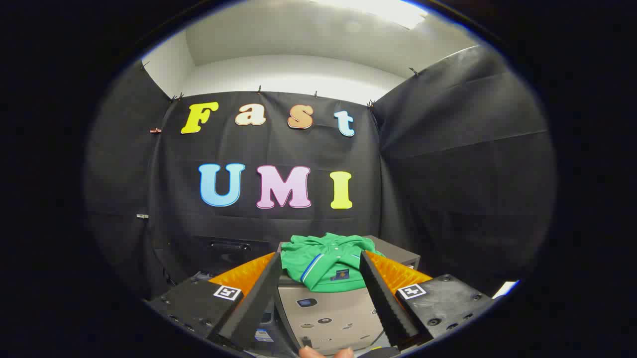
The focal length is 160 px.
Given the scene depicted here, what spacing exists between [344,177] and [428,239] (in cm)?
77.3

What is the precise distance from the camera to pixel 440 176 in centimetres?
76.1

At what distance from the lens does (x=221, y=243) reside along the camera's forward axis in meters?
0.518

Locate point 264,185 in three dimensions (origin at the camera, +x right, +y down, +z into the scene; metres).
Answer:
(-0.373, 0.001, 0.989)

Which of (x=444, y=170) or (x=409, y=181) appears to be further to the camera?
(x=409, y=181)

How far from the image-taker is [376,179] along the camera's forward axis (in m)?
1.239

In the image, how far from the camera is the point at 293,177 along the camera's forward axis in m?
1.066

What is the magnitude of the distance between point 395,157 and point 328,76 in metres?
1.138

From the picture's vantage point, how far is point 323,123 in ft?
3.976

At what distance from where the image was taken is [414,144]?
0.920 metres

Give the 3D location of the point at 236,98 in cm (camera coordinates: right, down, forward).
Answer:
(-70.5, -82.1, 101.1)

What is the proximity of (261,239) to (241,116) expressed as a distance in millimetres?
1010

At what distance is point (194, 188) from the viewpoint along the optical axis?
2.685 ft

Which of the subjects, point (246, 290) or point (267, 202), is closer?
point (246, 290)

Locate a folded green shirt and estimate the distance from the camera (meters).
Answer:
[326,264], 0.329 meters

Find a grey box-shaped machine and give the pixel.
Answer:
(328, 313)

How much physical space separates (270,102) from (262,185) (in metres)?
0.775

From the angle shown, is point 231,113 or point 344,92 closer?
point 231,113

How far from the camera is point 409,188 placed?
99.5 cm
